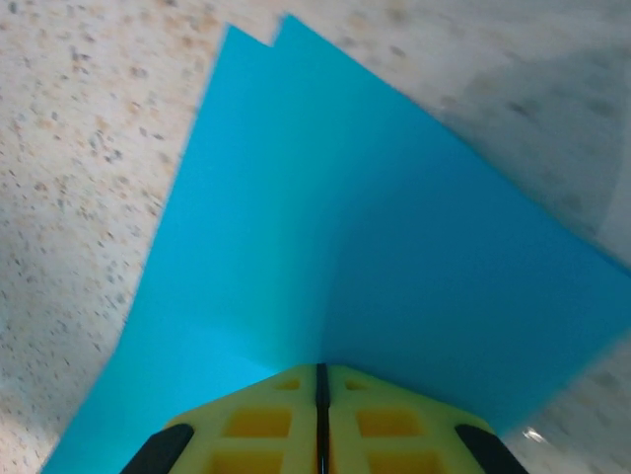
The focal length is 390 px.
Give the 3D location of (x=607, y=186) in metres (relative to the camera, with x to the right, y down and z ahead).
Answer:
(0.047, -0.009, 0.062)

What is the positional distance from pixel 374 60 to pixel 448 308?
5.0 centimetres

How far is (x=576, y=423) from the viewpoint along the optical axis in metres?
0.073

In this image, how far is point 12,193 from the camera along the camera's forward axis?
133 millimetres

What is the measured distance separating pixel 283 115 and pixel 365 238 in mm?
32

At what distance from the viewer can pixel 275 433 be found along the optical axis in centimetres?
7.0

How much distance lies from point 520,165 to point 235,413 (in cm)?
6.7

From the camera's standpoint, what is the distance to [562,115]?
0.205 ft

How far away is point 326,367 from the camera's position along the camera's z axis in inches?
3.40

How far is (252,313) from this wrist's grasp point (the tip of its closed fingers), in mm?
25

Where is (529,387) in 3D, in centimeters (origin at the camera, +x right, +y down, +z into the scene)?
(4.1, 2.8, 7.4)

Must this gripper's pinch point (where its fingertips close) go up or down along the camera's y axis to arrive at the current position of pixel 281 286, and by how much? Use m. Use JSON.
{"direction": "up", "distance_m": 0.024}

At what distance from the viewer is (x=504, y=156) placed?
0.221 ft

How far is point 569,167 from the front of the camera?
64 mm

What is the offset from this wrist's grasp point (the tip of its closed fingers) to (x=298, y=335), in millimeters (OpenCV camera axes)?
(-6, -12, 2)

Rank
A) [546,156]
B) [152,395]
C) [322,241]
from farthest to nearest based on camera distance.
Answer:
[152,395], [322,241], [546,156]

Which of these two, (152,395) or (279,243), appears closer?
(279,243)

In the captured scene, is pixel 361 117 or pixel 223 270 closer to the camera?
pixel 361 117

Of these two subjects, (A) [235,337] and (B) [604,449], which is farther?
(A) [235,337]

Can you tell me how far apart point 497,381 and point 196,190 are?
81mm

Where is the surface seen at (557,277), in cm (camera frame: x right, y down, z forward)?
(4.2, 0.6, 6.7)

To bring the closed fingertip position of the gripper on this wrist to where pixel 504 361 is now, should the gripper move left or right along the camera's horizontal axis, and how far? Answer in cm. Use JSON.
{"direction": "right", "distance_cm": 3.5}

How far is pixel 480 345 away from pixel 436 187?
1.27 inches

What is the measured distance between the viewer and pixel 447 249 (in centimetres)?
7.4

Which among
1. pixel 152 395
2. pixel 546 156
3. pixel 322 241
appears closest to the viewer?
pixel 546 156

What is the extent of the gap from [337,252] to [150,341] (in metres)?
0.072

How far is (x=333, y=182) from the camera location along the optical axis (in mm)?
82
